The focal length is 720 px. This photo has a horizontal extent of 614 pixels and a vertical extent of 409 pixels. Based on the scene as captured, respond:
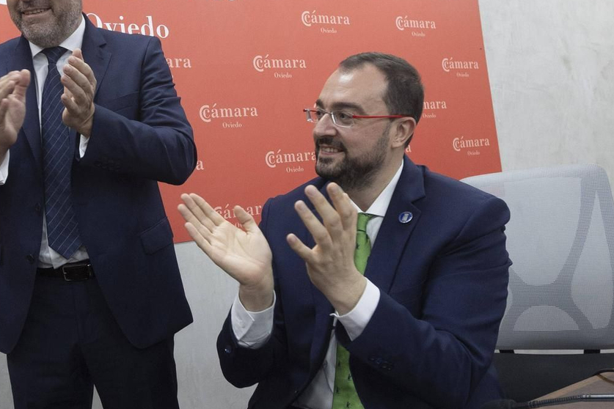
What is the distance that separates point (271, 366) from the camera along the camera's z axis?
5.21 feet

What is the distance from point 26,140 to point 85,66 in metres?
0.36

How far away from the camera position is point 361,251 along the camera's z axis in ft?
5.48

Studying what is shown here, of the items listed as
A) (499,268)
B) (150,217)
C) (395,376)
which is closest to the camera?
(395,376)

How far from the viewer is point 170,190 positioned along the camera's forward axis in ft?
9.08

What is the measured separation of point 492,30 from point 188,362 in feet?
8.57

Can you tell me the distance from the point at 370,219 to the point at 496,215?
0.27 meters

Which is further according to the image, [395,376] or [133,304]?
[133,304]

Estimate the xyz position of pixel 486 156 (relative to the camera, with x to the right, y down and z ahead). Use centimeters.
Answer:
(94, -26, 413)

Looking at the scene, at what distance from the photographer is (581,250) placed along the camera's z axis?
231 centimetres

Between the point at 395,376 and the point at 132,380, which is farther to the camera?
the point at 132,380

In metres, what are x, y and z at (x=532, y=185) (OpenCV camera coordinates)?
(0.68, -0.06, 2.41)

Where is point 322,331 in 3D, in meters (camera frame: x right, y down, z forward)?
(0.02, 0.26, 1.50)

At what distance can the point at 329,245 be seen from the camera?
4.05ft

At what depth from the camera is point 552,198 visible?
2362 mm

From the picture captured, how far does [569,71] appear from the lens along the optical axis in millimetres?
4701

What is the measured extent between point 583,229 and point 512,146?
2034 mm

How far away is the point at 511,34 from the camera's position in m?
4.38

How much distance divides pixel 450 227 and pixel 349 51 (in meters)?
2.10

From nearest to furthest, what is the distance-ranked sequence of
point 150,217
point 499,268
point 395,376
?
point 395,376 → point 499,268 → point 150,217

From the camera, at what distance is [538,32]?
14.9ft

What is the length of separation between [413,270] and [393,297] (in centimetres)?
7
